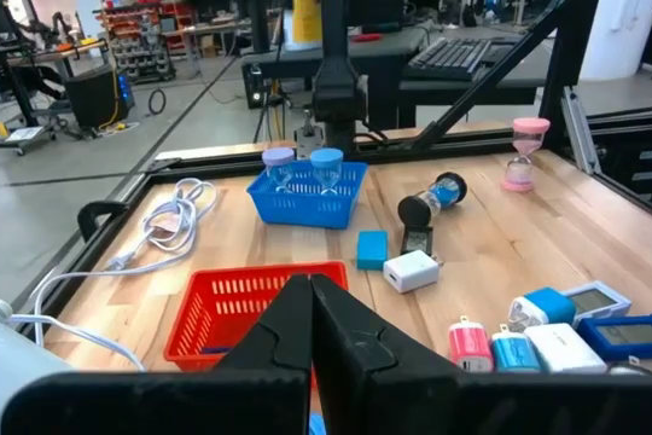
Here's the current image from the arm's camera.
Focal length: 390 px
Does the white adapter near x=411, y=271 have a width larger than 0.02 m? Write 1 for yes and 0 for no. 1
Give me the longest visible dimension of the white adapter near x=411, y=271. roughly 0.06 m
